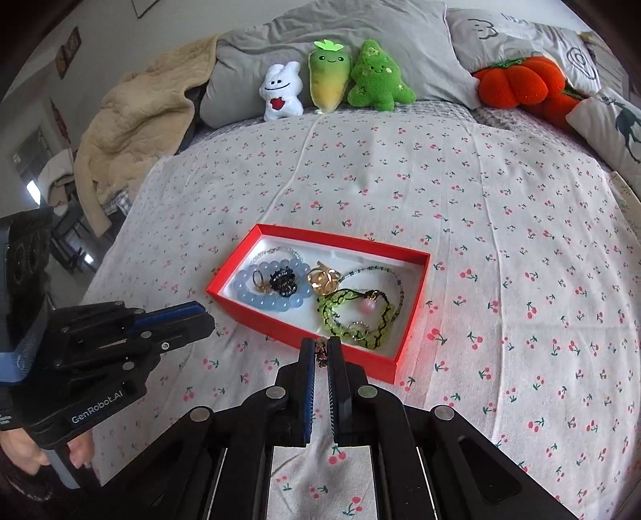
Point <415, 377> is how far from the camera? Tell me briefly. Seen from the camera, point <415, 377> lies at a depth of 17.6 centimeters.
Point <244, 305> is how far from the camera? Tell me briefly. Seen from the camera, point <244, 305> lies at a depth of 20.9 centimeters.
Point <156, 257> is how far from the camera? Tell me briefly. Seen from the camera, point <156, 257> lies at a depth of 34.7 centimeters.
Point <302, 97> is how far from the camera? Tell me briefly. Seen from the camera, point <302, 97> lies at a depth of 52.5 centimeters.
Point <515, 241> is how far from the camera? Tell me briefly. Seen from the camera, point <515, 241> lies at a depth of 22.3 centimeters.
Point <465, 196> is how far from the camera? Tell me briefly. Seen from the camera, point <465, 196> lies at a depth of 28.0 centimeters.
